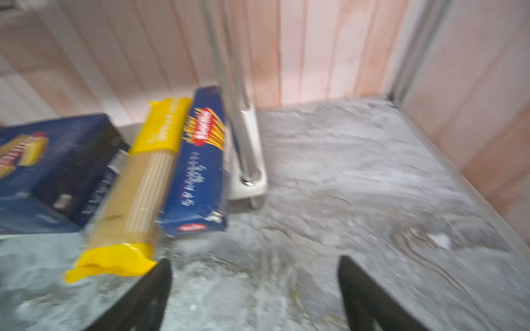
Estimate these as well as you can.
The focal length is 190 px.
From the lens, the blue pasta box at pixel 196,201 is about 19 centimeters away.
